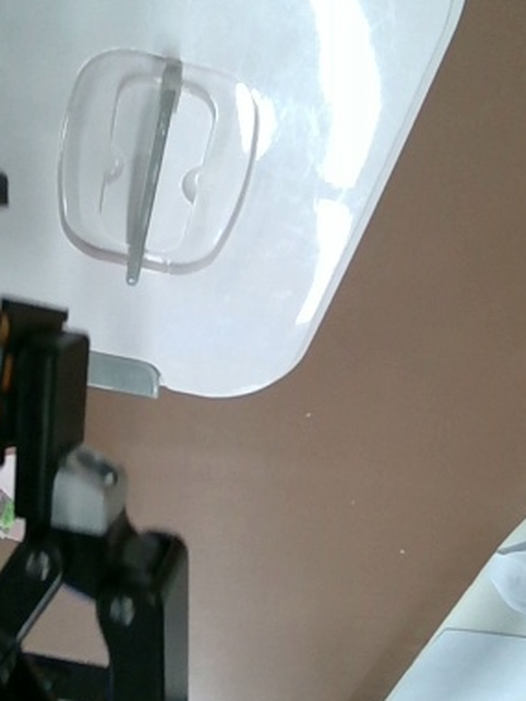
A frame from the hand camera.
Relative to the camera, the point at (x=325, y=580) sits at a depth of nine hundred forty-eight millimetres.
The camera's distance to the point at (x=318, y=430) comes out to seven hundred forty millimetres.
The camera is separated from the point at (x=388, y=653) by one thousand one hundred four millimetres.
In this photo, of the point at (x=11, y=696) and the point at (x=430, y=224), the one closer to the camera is the point at (x=11, y=696).
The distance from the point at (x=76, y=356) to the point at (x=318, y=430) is five hundred ninety-one millimetres.
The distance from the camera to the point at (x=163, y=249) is four hundred two millimetres.
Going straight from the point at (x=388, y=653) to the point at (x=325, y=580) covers two hundred fifty-one millimetres.
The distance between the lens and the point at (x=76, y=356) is one hundred sixty-three millimetres.
